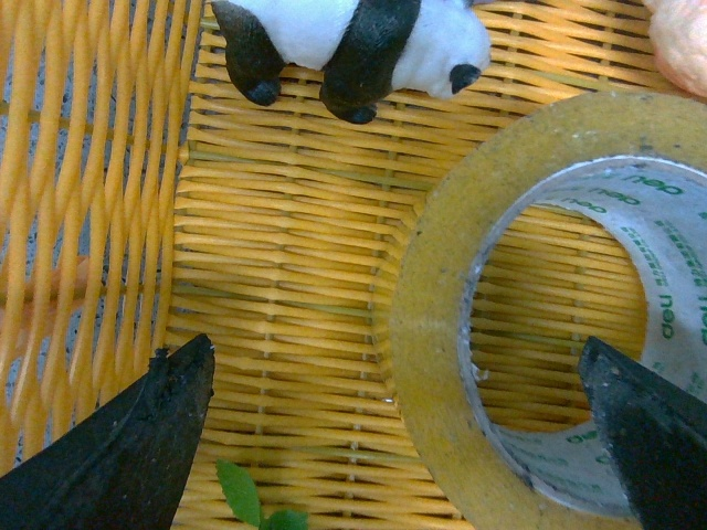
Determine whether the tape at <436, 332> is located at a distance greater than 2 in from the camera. yes
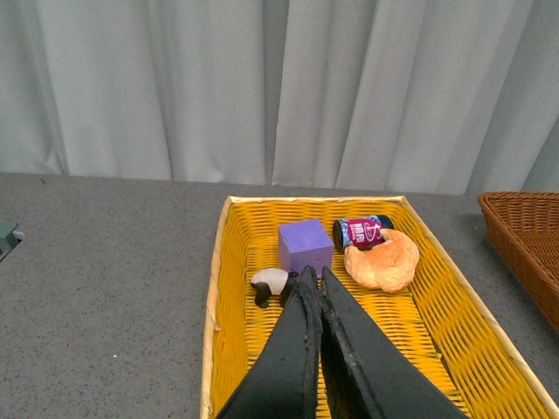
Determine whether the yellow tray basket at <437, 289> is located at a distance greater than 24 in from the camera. no
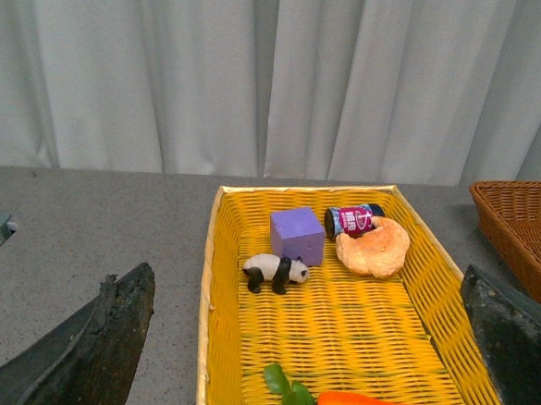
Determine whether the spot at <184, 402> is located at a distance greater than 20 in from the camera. no
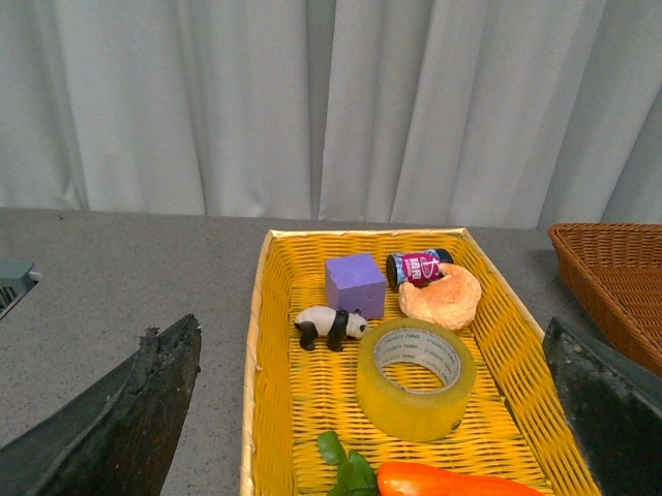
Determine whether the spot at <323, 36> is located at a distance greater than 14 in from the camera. yes
